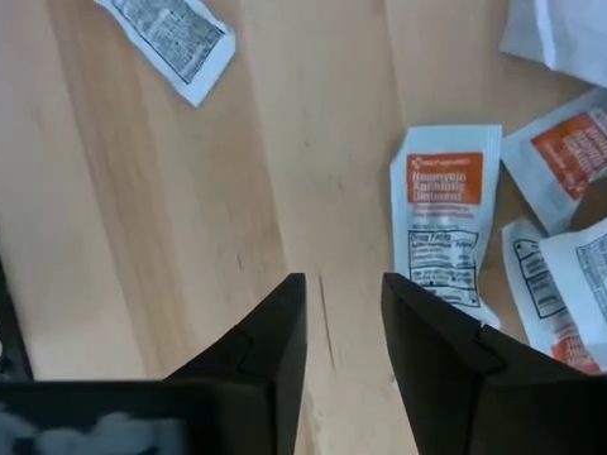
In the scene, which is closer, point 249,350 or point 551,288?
point 249,350

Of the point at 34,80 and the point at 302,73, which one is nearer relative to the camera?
the point at 302,73

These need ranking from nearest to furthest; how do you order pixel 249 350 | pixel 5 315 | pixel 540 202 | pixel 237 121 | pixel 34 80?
pixel 249 350 < pixel 540 202 < pixel 237 121 < pixel 34 80 < pixel 5 315

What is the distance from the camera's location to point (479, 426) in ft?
0.199

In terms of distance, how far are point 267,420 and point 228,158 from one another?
107 mm

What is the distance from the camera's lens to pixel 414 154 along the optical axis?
4.81 inches

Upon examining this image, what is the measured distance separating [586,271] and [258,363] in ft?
0.303

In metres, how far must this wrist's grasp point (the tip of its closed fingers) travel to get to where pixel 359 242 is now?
0.032

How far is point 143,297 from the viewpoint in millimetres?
173

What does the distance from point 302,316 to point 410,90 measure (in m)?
0.076

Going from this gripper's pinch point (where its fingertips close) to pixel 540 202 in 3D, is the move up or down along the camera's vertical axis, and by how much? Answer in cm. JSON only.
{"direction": "up", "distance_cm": 2.5}

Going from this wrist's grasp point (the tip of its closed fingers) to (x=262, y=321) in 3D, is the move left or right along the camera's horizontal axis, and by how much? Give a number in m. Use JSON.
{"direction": "left", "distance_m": 0.021}

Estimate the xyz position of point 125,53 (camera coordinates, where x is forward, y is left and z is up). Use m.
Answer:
(0.151, 0.065, 0.064)

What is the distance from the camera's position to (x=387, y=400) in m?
0.148

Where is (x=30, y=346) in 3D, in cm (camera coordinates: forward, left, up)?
(20.1, 13.2, -5.8)

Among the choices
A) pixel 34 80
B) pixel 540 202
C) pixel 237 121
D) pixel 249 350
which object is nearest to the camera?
pixel 249 350

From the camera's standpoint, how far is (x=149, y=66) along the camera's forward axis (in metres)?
0.149

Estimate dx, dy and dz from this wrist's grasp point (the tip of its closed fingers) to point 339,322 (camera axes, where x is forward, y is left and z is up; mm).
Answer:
(38, 1, -16)

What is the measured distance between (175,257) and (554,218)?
0.132 m

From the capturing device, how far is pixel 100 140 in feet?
0.536

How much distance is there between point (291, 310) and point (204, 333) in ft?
0.315

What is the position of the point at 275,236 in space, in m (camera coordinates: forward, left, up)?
(0.147, 0.010, -0.003)

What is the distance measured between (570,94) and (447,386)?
0.282 feet

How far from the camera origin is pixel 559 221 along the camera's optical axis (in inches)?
4.35

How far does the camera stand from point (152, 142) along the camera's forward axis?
0.510ft

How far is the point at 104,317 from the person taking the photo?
0.183 metres

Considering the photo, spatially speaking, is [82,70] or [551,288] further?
[82,70]
